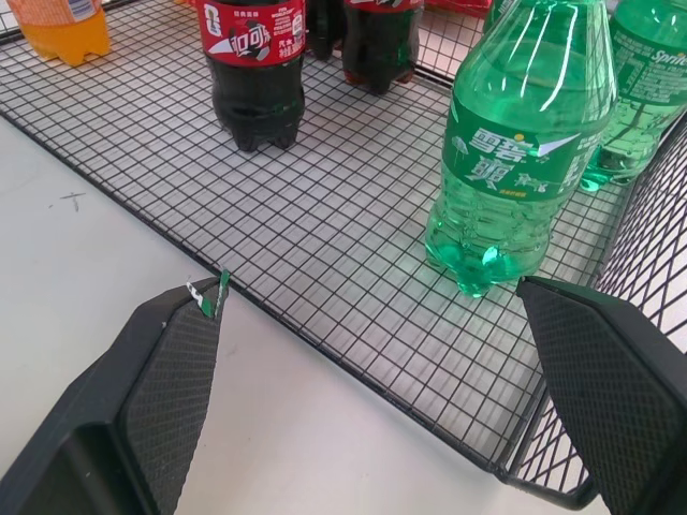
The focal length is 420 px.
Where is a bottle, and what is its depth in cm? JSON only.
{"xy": [535, 93], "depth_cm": 15.6}
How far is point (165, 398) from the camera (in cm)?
6.8
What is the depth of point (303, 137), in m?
0.324
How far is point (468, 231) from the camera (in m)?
0.213
